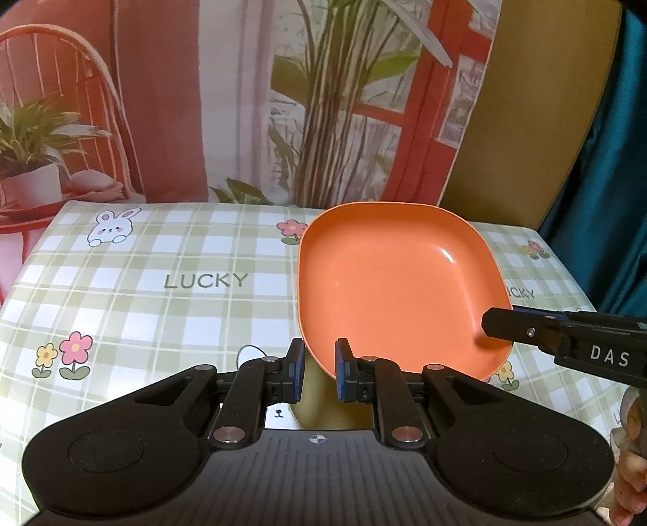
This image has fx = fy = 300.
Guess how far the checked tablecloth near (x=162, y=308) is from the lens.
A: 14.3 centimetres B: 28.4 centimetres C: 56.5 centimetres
B
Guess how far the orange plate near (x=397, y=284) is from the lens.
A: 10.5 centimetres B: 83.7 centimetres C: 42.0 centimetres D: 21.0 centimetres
D
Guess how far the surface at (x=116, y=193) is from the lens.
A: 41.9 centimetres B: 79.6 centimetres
A
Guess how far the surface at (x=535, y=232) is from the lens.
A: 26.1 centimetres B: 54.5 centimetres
B
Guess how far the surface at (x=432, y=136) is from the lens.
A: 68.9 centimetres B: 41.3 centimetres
B
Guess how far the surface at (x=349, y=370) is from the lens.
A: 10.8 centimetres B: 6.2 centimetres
A
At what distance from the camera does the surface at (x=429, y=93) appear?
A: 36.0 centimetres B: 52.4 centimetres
A
